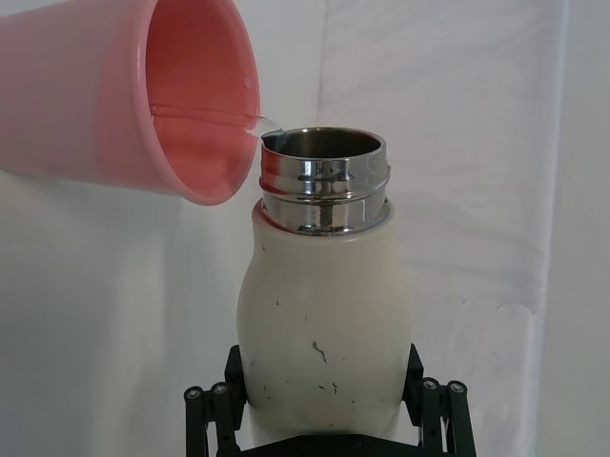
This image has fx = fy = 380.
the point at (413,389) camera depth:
15 cm.
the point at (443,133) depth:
49 cm.
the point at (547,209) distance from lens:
47 cm.
